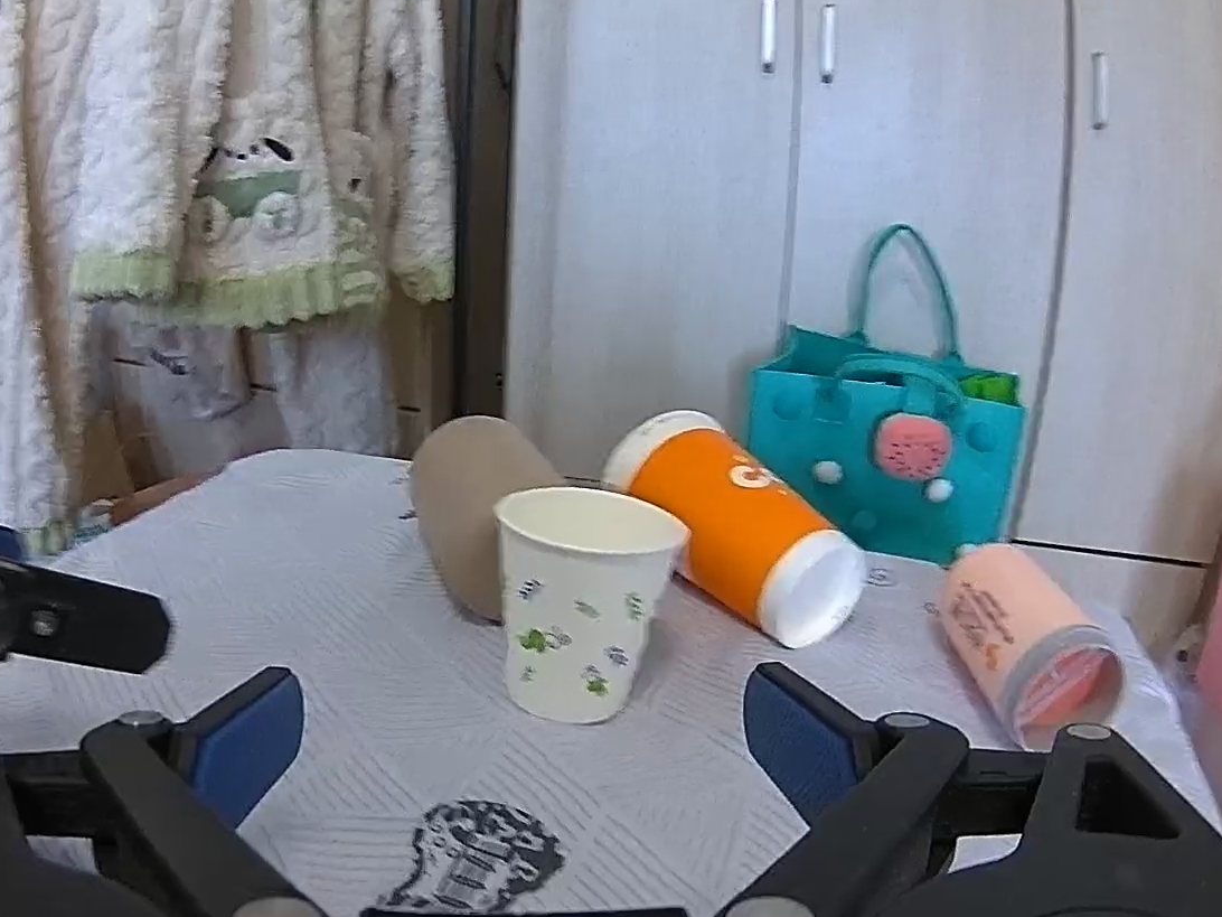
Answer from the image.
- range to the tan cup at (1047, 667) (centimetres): 29
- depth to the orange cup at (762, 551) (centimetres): 38
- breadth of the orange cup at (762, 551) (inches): 3
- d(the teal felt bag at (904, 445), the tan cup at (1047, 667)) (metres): 0.52
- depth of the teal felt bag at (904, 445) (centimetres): 77
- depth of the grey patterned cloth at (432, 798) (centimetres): 28
